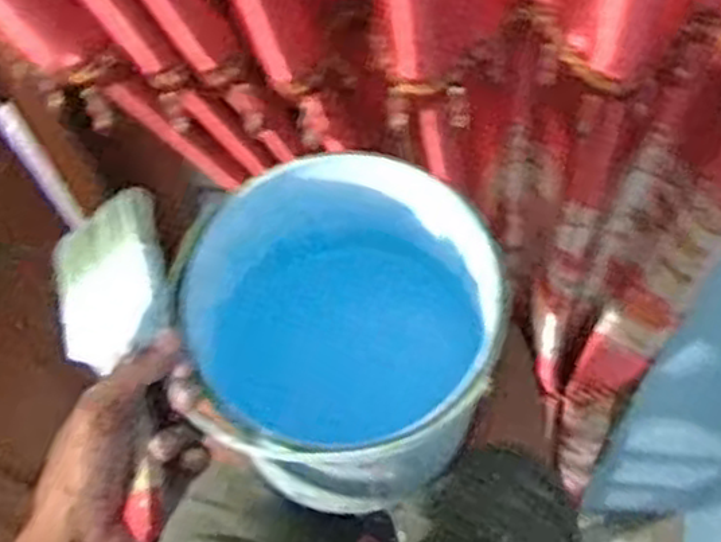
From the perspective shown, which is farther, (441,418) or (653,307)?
(653,307)

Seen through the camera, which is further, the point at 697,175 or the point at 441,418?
the point at 697,175

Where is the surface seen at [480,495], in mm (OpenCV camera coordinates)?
(84, 157, 667)

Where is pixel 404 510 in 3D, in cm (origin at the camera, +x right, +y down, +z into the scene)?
(3.1, 16.7, 66.6)

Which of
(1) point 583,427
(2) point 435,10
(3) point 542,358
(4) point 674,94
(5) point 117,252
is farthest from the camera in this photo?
(1) point 583,427

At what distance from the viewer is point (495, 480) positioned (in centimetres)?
66.8

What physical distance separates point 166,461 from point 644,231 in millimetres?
691

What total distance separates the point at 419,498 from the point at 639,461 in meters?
1.709

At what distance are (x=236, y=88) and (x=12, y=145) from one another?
435mm

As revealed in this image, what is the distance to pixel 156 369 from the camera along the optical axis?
0.484m

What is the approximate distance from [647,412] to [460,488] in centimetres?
160.1

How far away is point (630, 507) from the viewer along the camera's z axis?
2326mm

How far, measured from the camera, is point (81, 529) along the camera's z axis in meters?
0.467

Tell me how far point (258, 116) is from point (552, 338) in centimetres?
62.4

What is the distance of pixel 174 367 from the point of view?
1.606ft

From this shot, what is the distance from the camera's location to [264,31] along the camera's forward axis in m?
0.663

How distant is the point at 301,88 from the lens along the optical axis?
72.4cm

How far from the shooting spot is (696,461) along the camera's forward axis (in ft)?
7.088

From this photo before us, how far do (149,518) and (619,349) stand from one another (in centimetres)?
101.4

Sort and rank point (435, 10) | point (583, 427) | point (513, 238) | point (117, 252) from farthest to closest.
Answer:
point (583, 427), point (513, 238), point (435, 10), point (117, 252)

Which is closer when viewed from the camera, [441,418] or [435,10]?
[441,418]

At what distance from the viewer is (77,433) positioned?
46.8 cm

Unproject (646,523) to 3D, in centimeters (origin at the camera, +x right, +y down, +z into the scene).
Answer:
(71.8, 63.5, 237.9)
